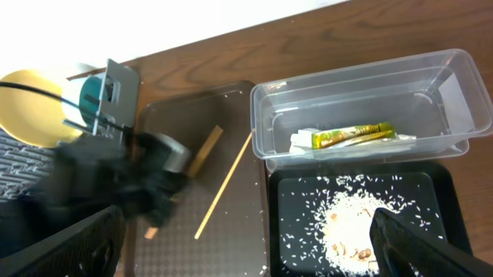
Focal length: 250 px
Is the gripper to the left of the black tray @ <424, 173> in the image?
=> Yes.
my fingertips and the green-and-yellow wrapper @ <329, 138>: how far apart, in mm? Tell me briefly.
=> I estimate 362 millimetres.
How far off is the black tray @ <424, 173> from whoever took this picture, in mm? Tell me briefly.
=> The black tray @ <424, 173> sits about 395 millimetres away.
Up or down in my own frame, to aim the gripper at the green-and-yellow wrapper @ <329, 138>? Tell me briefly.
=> You'd move down.
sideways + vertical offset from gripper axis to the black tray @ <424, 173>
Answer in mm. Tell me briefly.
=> Move the gripper 285 millimetres right and 145 millimetres down.
